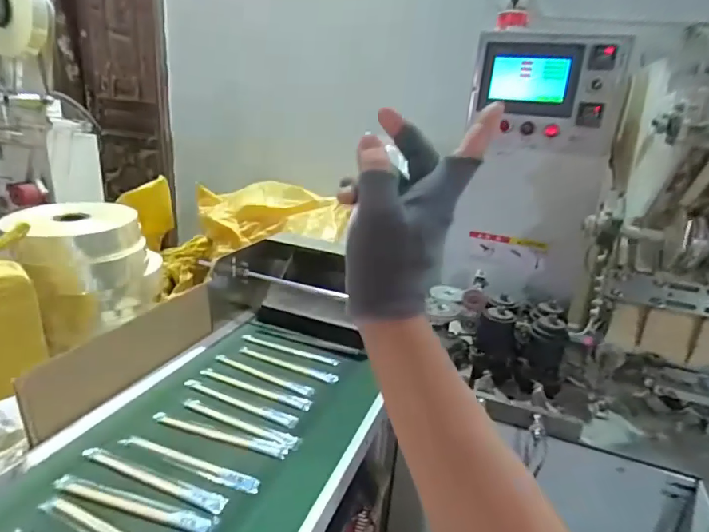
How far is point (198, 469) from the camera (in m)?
0.64
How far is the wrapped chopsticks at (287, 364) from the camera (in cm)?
90.6
